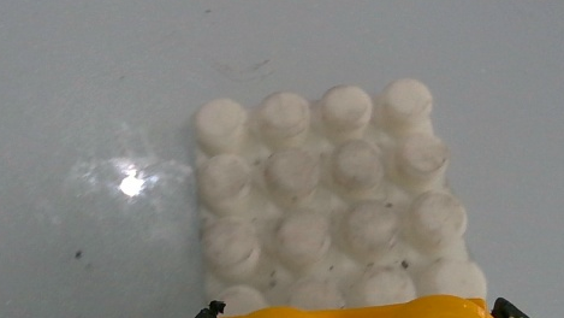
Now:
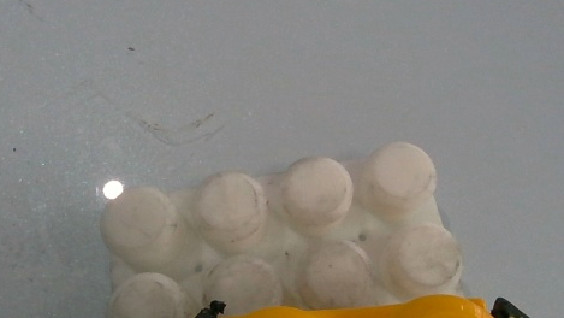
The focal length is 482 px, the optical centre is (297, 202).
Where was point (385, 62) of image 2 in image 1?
[399, 30]
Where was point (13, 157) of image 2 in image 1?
[120, 82]
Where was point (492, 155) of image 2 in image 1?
[476, 100]
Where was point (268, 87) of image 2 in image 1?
[310, 43]
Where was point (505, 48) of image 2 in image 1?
[492, 25]
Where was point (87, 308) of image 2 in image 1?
[175, 187]
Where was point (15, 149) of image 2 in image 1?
[121, 78]
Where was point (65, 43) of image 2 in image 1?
[158, 5]
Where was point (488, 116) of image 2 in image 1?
[475, 72]
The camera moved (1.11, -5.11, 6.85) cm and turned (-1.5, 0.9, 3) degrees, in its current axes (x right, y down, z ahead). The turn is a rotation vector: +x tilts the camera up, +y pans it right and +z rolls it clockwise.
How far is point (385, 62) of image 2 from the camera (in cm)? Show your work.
Match in image 1: (399, 30)
Lens distortion: small
Without the rotation = (399, 30) rotated by (1.5, -0.9, -3) degrees = (383, 11)
Disparity in y = 11 - 62 = -51 px
Pixels from centre = 11 - 202 = -191 px
Depth = (focal length * move down - pixels from centre * move ahead) / disparity = (482 * (-5.11) - (-191) * 6.85) / (-51) = (-2463.02 - (-1308.35)) / (-51) = -1154.67 / (-51) = 22.6 cm
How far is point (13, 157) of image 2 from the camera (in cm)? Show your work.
Match in image 1: (120, 82)
Lens distortion: small
Without the rotation = (120, 82) rotated by (1.5, -0.9, -3) degrees = (104, 78)
Disparity in x = 104 - 13 = 91 px
Pixels from centre = 104 - 297 = -193 px
Depth = (focal length * move right - pixels from centre * move ahead) / disparity = (482 * 1.11 - (-193) * 6.85) / 91 = (535.02 - (-1322.05)) / 91 = 1857.07 / 91 = 20.4 cm
